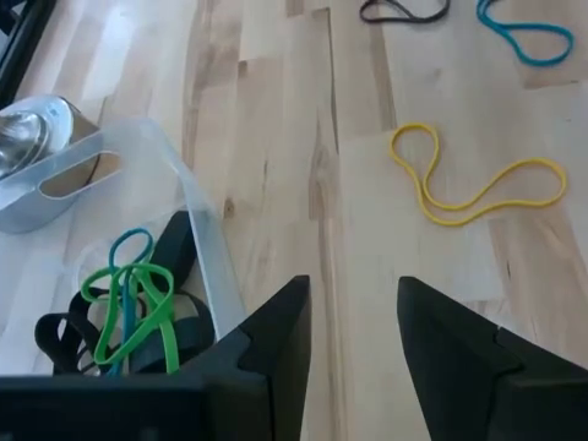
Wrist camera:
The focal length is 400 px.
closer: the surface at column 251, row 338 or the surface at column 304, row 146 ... the surface at column 251, row 338
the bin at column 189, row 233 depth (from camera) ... 274 millimetres
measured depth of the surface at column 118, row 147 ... 364 millimetres
